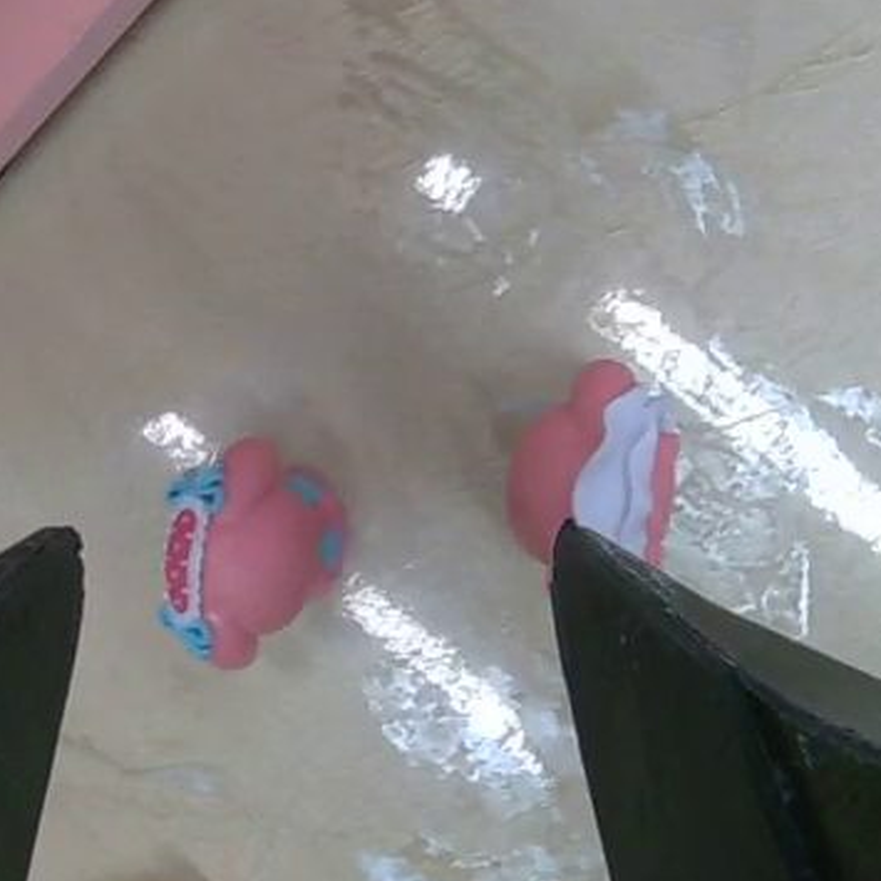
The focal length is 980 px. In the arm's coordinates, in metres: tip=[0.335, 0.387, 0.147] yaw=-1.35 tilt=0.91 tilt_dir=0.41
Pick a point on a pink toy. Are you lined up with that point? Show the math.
Pink toy: at (256, 547)
Spot straight below the gripper: (427, 495)
Gap right in the picture ~ -0.035 m
Gap up in the picture ~ -0.010 m
Picture right, in the arm's axes = (cos(yaw), sin(yaw)) = (cos(-1.35), sin(-1.35)) = (0.219, -0.976)
Picture up, in the arm's axes = (-sin(yaw), cos(yaw)) = (0.976, 0.219)
Move = gap right * picture right + gap up * picture up = -0.035 * (0.219, -0.976) + (-0.010) * (0.976, 0.219) = (-0.017, 0.032) m
Target = tip + move = (0.335, 0.387) + (-0.017, 0.032) = (0.318, 0.419) m
Length of the move = sqrt((-0.017)**2 + 0.032**2) = 0.036 m
Lined up (within 0.02 m)? 0.036 >= 0.02, so no
